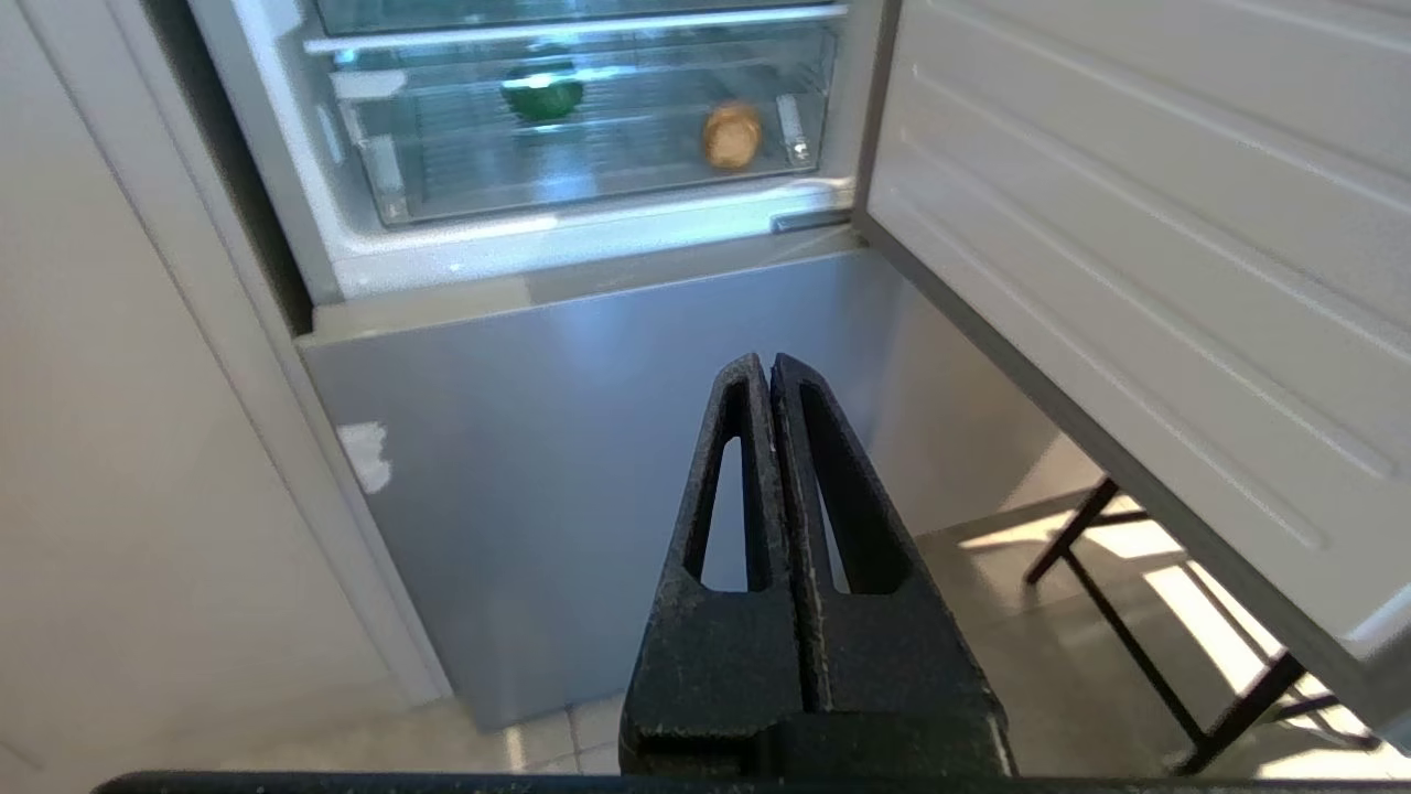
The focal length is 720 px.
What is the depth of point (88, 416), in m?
0.704
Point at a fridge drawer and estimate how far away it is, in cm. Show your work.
Position in the image: (551, 119)
Edge pixels: (352, 139), (827, 100)
Size in pixels = √((827 - 352)² + (139 - 100)²) = 477 px
Real size ≈ 46.1 cm
Depth = focal length × real size / size in pixels = 720 × 46.1 / 477 = 69.6 cm
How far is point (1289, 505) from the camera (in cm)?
38.5
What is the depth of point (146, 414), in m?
0.721
